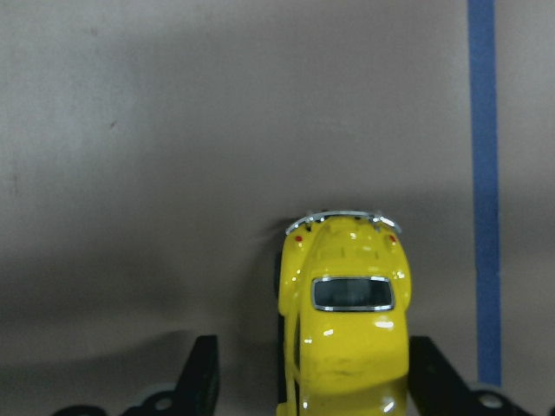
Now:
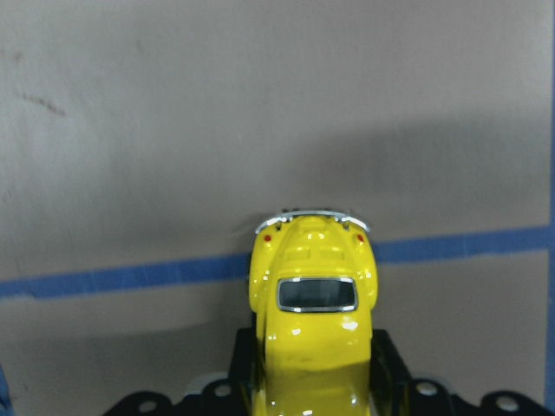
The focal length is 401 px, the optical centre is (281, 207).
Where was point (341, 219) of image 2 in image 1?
moved
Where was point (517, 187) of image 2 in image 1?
out of view
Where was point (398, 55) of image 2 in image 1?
out of view
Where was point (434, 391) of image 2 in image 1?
on the gripper
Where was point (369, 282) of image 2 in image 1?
moved
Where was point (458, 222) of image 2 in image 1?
out of view
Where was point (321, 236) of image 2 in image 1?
moved
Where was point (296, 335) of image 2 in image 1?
moved
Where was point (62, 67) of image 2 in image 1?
out of view
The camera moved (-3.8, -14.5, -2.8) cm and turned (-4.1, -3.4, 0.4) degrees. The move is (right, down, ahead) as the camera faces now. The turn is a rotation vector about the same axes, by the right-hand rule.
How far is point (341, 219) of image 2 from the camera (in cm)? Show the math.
Match in image 1: it moved, so can't triangulate
Depth: about 15.5 cm
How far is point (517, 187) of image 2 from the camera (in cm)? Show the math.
Match in image 1: out of view, so can't triangulate
Depth: about 15.5 cm
